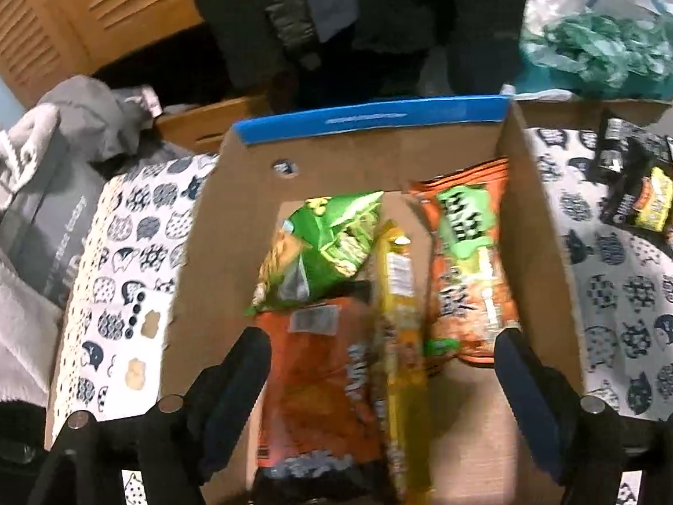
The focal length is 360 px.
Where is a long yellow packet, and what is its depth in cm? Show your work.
Position in the image: (397, 378)
Endpoints: (371, 373), (424, 368)
Apparent size = √((424 - 371)² + (373 - 368)²) = 53 px
Real size ≈ 3.6 cm
Distance from the camera = focal length × real size / apparent size = 360 × 3.6 / 53 = 24.5 cm
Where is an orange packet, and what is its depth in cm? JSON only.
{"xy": [470, 305], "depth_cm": 23.5}
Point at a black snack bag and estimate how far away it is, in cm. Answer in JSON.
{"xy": [648, 203], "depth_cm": 26.2}
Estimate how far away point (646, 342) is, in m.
0.237
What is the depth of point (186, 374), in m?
0.188
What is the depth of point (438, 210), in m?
0.272
